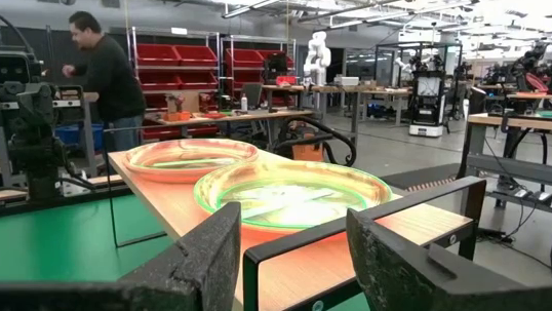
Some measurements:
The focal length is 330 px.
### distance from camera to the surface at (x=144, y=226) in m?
0.54 meters

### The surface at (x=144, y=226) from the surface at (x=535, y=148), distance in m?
2.87 meters

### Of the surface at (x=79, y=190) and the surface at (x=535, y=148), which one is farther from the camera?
The surface at (x=535, y=148)

